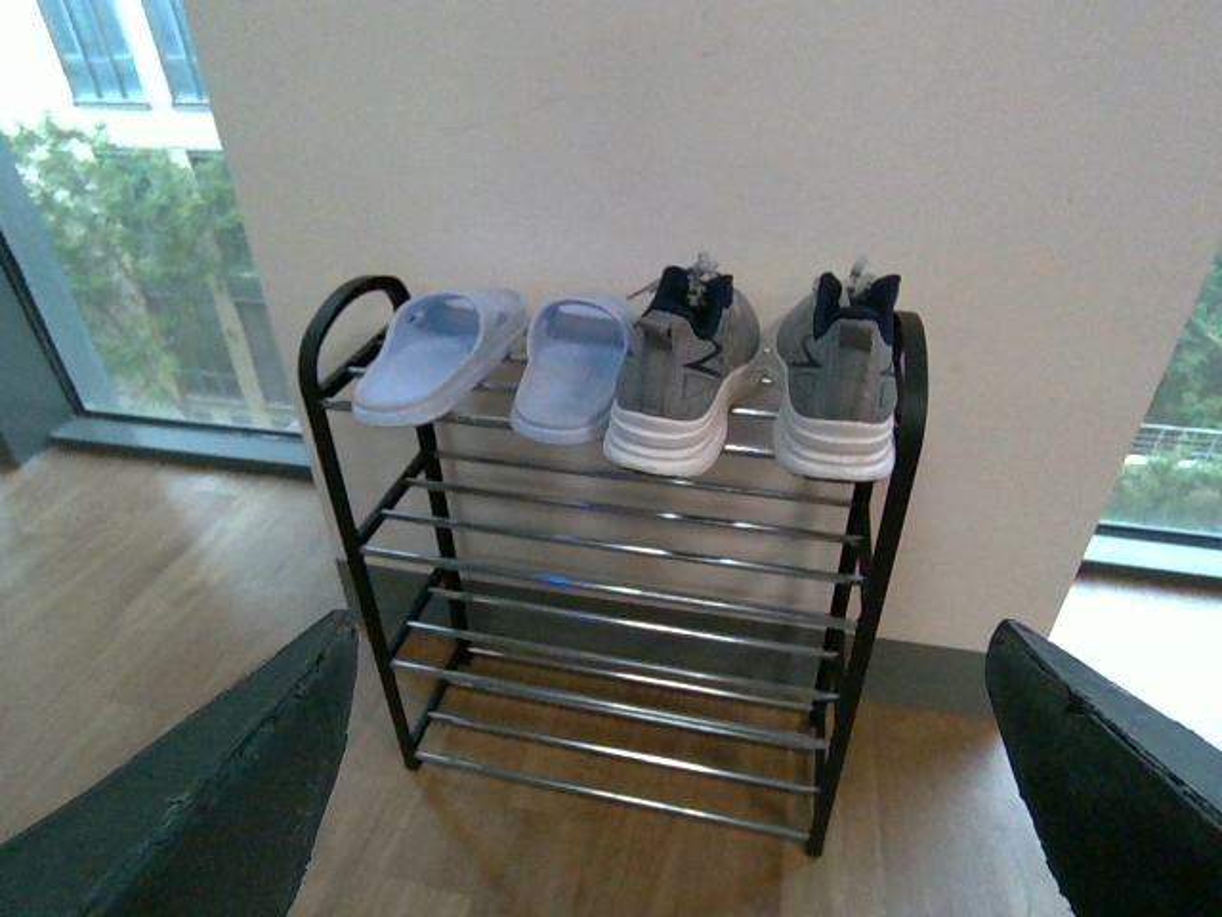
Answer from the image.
If the wrist camera were aimed at the slipper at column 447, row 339, which way should it pan to aim at the sneaker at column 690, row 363, right or left?
A. left B. right
B
To stop the sneaker from being pushed sideways into the slipper, which side of the sneaker should a stopper go on, right or left, as the camera sees it?
A. left B. right
A
